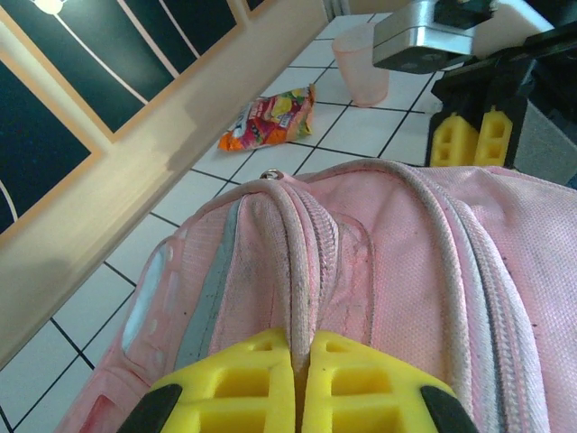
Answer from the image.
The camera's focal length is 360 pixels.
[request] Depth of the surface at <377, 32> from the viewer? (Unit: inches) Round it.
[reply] about 8 inches
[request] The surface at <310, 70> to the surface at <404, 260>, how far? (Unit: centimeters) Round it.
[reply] about 65 centimeters
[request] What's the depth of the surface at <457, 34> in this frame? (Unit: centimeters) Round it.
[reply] about 18 centimeters
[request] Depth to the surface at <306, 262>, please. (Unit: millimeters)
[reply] about 86 millimeters
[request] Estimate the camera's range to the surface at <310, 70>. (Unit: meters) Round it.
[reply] about 0.68 meters
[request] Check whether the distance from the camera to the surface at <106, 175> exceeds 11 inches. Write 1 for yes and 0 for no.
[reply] 1
